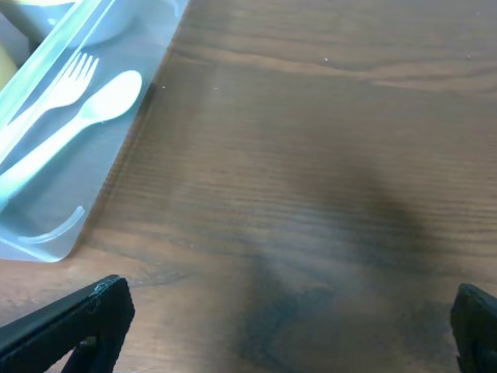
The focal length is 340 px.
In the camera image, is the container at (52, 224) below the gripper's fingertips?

No.

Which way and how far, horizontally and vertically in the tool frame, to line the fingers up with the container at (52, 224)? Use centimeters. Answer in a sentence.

To line the gripper up with the container at (52, 224) in its own frame, it should move 14.5 centimeters left and 3.6 centimeters down.

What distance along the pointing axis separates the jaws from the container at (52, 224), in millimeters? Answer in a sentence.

Along the gripper's pointing direction, the container at (52, 224) lies ahead of the fingertips by 104 millimeters.

